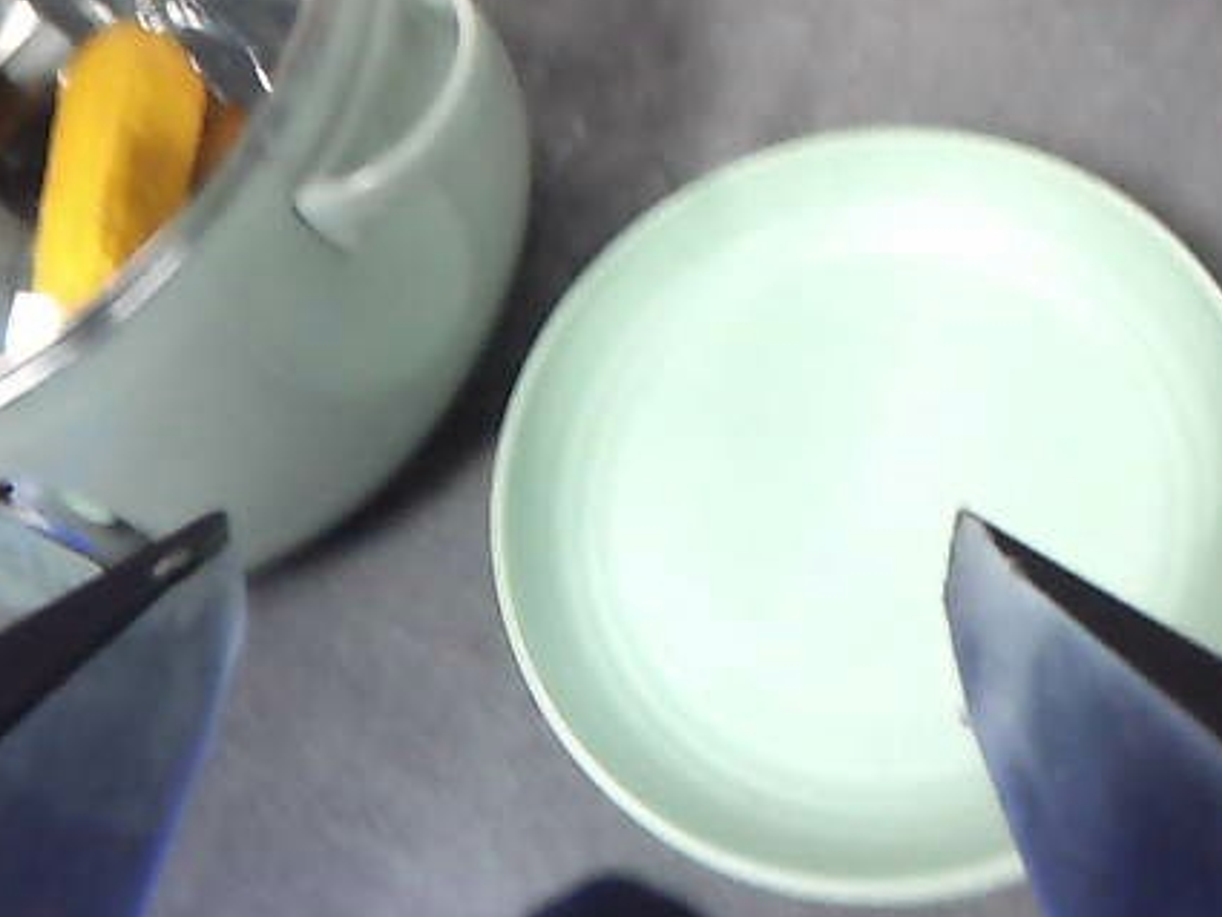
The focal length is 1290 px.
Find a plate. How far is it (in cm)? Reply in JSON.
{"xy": [889, 504], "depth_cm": 34.9}
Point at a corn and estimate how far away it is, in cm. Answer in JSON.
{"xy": [127, 159], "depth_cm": 39.5}
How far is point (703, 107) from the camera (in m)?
0.442
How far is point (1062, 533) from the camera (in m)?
0.329
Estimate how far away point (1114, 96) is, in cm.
38.5
